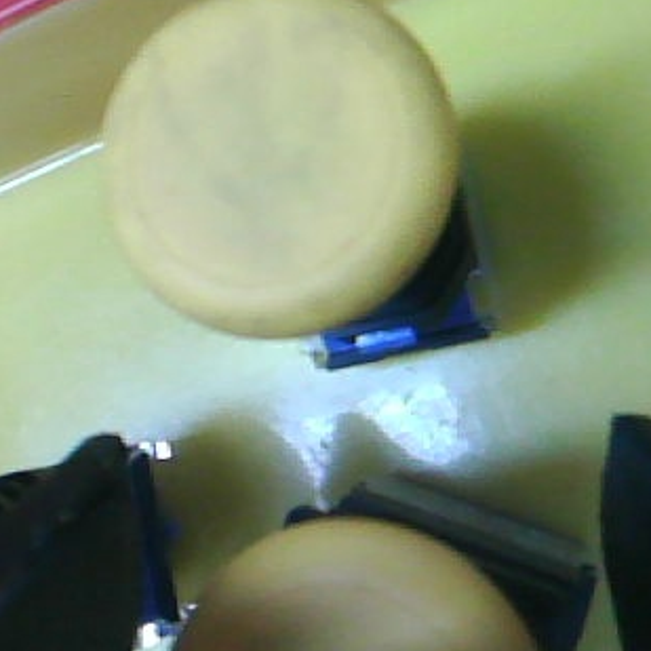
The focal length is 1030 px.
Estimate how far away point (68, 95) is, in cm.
18.6
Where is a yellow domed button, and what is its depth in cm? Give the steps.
Position in the image: (285, 135)
Opposite edges: (114, 213), (448, 102)
Apparent span = sqrt((448 - 114)^2 + (213 - 102)^2) = 352 px
Physical span: about 3.7 cm
Depth = focal length * physical span / apparent span = 1030 * 3.7 / 352 = 10.8 cm
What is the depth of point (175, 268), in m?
0.11
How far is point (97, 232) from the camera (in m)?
0.19
